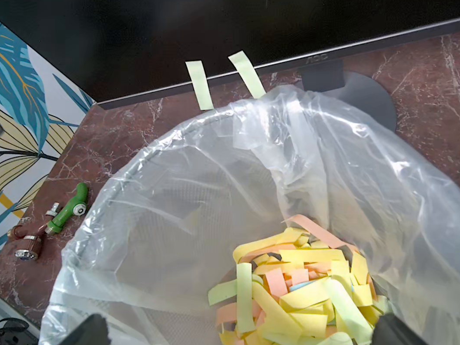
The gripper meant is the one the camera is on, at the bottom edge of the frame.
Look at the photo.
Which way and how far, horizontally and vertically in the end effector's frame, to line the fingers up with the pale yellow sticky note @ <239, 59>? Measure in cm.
You'd move 0.3 cm to the left and 3.5 cm up.

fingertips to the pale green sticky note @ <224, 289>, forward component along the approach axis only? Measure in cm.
That'd be 17.3 cm.

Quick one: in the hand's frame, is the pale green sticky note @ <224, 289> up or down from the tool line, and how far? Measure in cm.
The gripper's vertical error to the pale green sticky note @ <224, 289>, expressed in its own frame, is 18.1 cm down.

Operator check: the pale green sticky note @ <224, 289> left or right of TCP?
Confirmed: left.

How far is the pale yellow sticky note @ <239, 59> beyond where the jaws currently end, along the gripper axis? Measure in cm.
Roughly 28.6 cm ahead of the tips.

